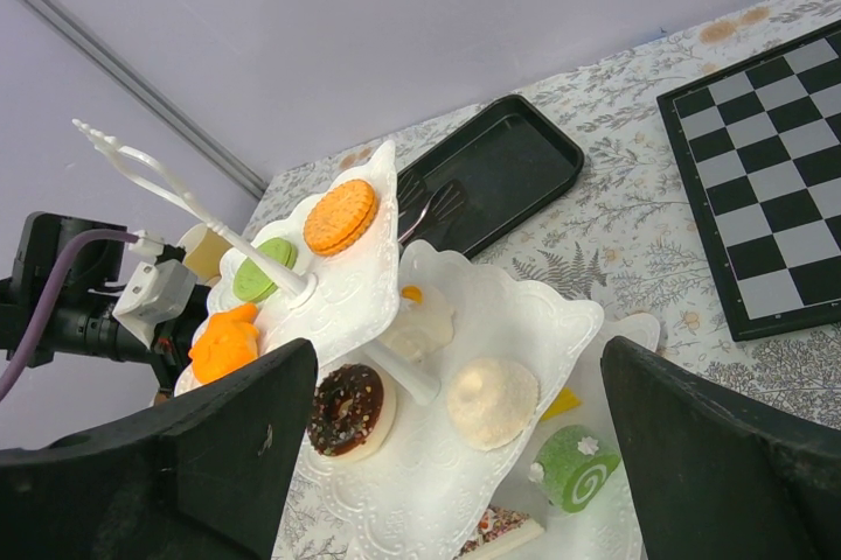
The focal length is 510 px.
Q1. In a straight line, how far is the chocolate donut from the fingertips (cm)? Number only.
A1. 21.8

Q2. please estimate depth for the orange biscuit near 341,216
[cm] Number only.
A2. 27.4

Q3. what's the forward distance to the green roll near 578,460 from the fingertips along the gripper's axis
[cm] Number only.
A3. 5.1

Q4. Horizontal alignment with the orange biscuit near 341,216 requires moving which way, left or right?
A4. left

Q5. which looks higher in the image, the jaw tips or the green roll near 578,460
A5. the jaw tips

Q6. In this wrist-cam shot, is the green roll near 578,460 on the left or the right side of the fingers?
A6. right

